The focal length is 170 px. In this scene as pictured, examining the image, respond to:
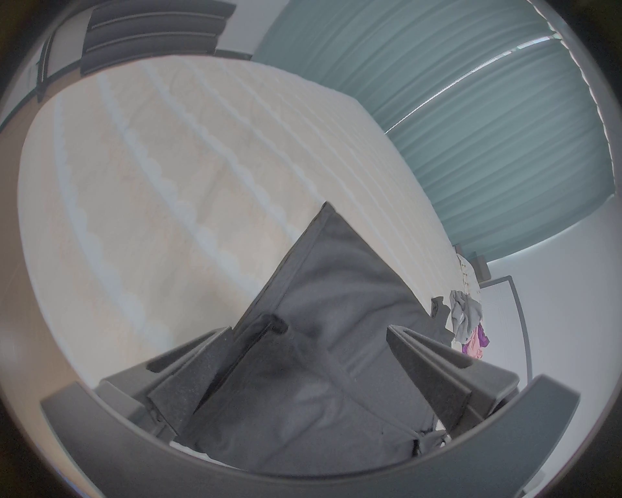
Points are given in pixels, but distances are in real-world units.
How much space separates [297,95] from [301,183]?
33.0 centimetres

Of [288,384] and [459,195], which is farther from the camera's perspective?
[459,195]

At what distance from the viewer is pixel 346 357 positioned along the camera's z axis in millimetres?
163

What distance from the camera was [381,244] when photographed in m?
0.31

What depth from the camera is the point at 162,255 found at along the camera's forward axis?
10.1cm

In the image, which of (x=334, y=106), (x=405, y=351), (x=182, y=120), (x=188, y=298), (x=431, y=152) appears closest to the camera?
(x=405, y=351)

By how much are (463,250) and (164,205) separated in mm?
2246

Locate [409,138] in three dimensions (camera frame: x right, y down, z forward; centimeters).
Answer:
(82.9, -93.0, 113.1)

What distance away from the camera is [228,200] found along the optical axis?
150mm

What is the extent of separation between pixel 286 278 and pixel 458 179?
1743 mm

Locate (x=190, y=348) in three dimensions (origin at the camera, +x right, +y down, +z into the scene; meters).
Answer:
(-0.056, 0.046, 0.061)

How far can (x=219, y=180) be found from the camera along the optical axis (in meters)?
0.15

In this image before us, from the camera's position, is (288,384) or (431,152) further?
(431,152)

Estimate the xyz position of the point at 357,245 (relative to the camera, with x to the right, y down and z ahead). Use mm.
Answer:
(68, -5, 240)

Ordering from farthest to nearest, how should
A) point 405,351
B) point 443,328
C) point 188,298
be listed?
1. point 443,328
2. point 188,298
3. point 405,351

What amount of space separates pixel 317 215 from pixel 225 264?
5.09 inches

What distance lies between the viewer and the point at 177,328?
0.306 ft

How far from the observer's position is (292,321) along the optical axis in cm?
14.3

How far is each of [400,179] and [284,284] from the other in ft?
2.35

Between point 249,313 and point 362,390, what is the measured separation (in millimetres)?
162

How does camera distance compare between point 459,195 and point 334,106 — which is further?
point 459,195

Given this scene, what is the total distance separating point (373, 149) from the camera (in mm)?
542

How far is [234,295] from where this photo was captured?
0.13 meters
